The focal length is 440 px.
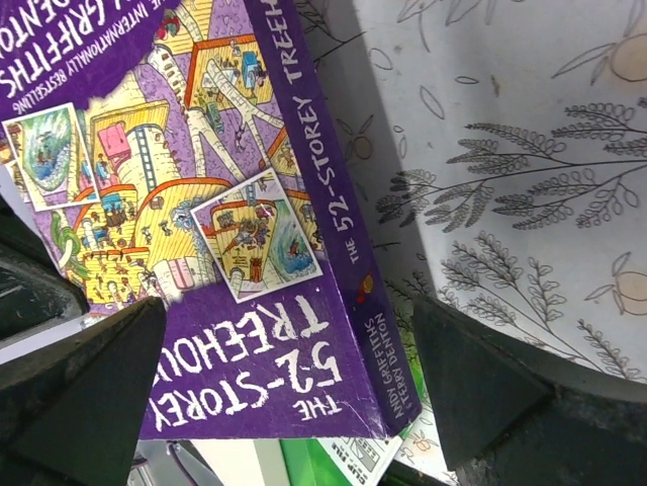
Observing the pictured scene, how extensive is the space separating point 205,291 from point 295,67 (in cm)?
8.5

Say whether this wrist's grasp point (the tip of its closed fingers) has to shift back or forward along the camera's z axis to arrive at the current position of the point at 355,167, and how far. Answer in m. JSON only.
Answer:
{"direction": "forward", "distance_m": 0.033}

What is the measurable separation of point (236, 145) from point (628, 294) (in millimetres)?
125

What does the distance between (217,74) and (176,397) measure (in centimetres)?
13.2

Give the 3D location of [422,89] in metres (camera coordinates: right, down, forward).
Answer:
(0.033, -0.051, 0.149)

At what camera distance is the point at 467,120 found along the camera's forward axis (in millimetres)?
143

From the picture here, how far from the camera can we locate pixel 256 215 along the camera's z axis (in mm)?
146

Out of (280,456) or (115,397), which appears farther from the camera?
(280,456)

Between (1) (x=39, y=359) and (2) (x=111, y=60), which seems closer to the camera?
(1) (x=39, y=359)

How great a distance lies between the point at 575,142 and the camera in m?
0.12

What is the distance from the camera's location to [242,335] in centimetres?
16.1

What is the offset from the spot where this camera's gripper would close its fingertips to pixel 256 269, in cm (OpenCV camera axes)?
(-1.1, -1.1, 0.3)

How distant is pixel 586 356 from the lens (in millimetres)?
145

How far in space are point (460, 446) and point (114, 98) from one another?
0.15 metres

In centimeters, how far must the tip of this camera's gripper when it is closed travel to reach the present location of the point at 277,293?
0.5

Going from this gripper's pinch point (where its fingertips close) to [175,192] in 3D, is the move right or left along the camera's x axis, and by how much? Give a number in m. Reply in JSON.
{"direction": "left", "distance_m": 0.041}

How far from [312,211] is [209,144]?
0.04 m

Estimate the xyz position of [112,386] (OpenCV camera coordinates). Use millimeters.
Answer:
(-51, 35, 101)

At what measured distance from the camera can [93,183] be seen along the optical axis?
0.544ft

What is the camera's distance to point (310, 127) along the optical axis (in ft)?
0.47

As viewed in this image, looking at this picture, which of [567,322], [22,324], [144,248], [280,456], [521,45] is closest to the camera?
[521,45]

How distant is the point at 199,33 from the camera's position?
135 millimetres

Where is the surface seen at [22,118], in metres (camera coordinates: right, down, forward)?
(-0.121, -0.050, 0.165)

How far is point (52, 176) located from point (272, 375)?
0.12m

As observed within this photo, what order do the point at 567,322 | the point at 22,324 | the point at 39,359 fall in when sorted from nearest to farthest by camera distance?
the point at 39,359, the point at 567,322, the point at 22,324

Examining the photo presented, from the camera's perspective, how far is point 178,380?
17.9cm

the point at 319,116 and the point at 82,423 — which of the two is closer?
the point at 82,423
